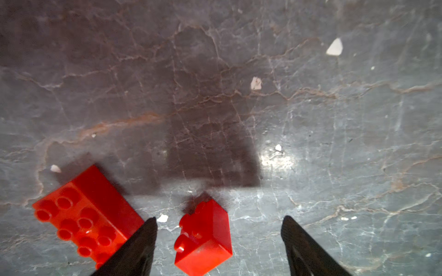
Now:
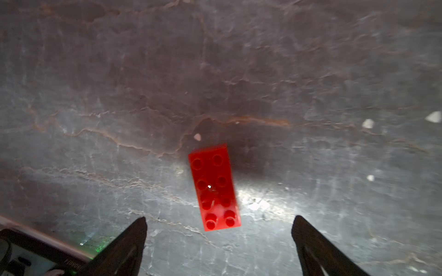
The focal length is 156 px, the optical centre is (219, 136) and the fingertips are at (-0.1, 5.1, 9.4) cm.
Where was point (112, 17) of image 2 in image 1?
out of view
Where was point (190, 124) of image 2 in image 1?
[37, 157]
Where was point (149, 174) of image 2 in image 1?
[28, 227]
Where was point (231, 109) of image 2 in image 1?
[75, 121]
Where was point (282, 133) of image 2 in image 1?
[155, 130]
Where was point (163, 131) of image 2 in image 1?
[8, 176]
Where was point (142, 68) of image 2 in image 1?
out of view
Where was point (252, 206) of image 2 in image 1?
[161, 218]
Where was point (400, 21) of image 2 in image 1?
out of view
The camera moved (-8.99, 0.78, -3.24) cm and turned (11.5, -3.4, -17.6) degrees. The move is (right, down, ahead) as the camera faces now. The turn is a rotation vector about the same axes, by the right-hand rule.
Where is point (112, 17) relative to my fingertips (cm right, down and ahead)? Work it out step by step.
Same point in image 1: out of view, so can't triangulate
Depth ≈ 13.6 cm
Right of the camera ≈ -9.3 cm
Down from the camera ≈ -9.8 cm
Offset = (right, down, depth) − fingertips = (-9.3, -9.8, 13.6) − (-0.1, 5.1, 9.4) = (-9.2, -14.9, 4.2) cm
Between the fingers? no
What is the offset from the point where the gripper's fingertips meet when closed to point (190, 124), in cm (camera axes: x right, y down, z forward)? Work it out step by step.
Same point in image 1: (37, 157)
Lens distortion: small
Without the rotation = (37, 157) rotated by (-11.5, 3.4, 17.6) degrees = (53, 134)
Disparity in x = 53 − 190 = -137 px
Pixels from centre = 53 − 219 = -166 px
Depth = (focal length × move right − pixels from centre × move ahead) / disparity = (156 × (-8.99) − (-166) × (-3.24)) / (-137) = (-1402.44 − 537.84) / (-137) = -1940.28 / (-137) = 14.2 cm
Right of the camera = (x − centre x) × depth / focal length = (190 − 219) × 14.2 / 156 = -2.6 cm
Down from the camera = (y − centre y) × depth / focal length = (124 − 136) × 14.2 / 156 = -1.1 cm
Offset = (right, down, depth) − fingertips = (-2.6, -1.1, 14.2) − (-0.1, 5.1, 9.4) = (-2.5, -6.2, 4.8) cm
Between the fingers? no
